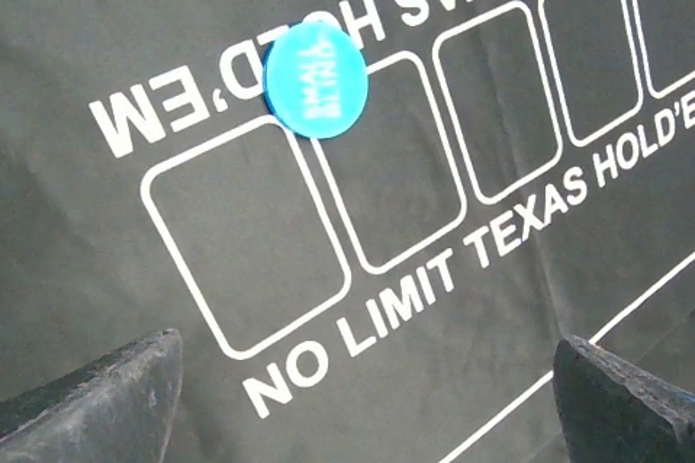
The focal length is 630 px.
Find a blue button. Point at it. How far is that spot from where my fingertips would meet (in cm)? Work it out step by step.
Where the fingertips would meet: pixel (364, 346), depth ≈ 14.9 cm
Blue button: pixel (315, 61), depth ≈ 27.5 cm
Forward = object depth - fingertip depth = 27.5 - 14.9 = 12.6 cm
Right of the fingertips ≈ -2.3 cm
Down from the fingertips ≈ -11.0 cm
Total distance = √(forward² + right² + down²) = √(12.6² + (-2.3)² + (-11.0)²) = 16.9 cm
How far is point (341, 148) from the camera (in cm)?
29.5
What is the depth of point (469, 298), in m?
0.352
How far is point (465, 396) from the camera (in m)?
0.365
